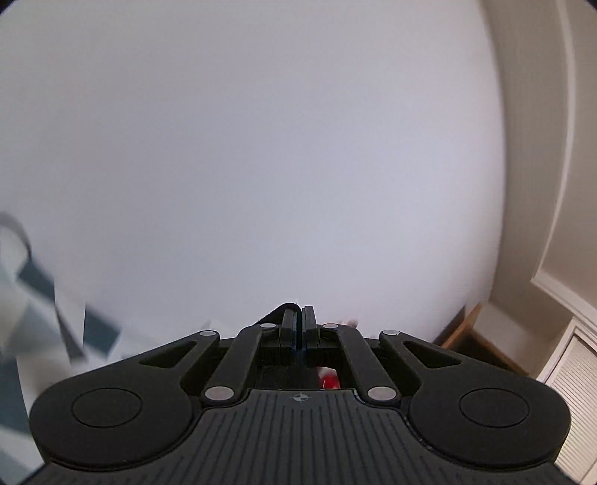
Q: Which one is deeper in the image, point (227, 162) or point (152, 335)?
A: point (152, 335)
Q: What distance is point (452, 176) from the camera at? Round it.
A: 36 inches
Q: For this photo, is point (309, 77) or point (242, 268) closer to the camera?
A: point (309, 77)
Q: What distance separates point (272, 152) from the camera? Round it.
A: 22 inches
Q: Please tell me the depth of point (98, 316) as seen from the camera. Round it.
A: 20 inches
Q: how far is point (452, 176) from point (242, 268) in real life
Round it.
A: 32 inches
